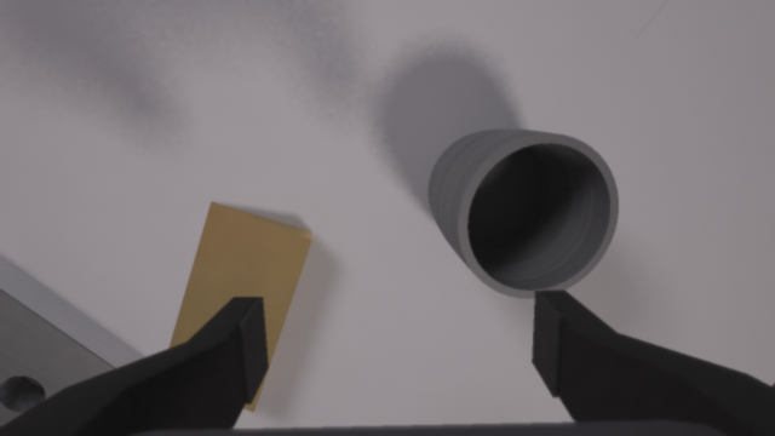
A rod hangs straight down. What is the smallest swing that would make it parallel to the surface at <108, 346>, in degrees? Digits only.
0
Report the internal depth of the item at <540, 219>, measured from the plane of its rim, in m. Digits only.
0.06
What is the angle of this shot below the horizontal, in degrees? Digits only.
73
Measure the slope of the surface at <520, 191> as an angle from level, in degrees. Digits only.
0
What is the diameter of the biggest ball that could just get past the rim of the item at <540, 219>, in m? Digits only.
0.06
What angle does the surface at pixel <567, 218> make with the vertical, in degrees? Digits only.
2
